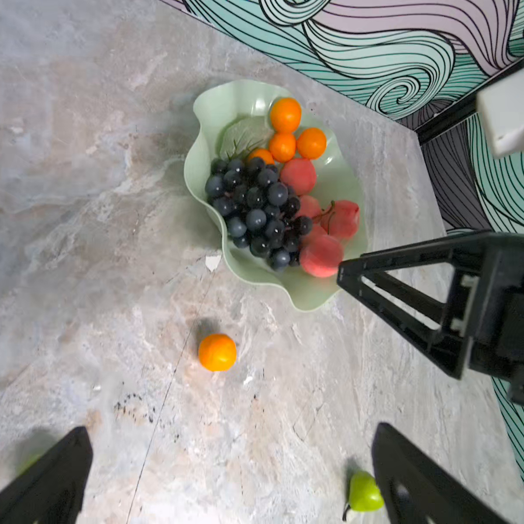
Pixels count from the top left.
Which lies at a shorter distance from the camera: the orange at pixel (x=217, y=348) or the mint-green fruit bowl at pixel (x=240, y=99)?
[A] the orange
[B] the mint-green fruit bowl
A
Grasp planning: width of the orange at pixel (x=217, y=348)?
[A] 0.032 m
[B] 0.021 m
A
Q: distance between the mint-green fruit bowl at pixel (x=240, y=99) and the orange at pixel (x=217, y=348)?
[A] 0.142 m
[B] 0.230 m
B
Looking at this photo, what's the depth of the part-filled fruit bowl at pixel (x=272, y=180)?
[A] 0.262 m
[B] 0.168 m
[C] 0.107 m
A
